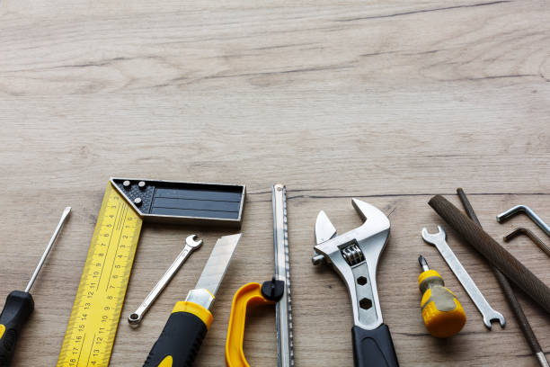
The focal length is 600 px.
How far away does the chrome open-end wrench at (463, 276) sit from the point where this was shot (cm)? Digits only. 54.8
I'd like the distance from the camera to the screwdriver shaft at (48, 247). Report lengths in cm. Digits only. 57.8
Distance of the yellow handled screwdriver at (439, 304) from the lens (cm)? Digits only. 49.5
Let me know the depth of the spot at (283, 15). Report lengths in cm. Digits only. 75.4
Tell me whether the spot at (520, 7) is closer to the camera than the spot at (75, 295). No
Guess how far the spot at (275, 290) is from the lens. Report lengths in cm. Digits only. 53.5
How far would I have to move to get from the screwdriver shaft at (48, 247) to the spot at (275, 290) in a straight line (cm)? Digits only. 22.4
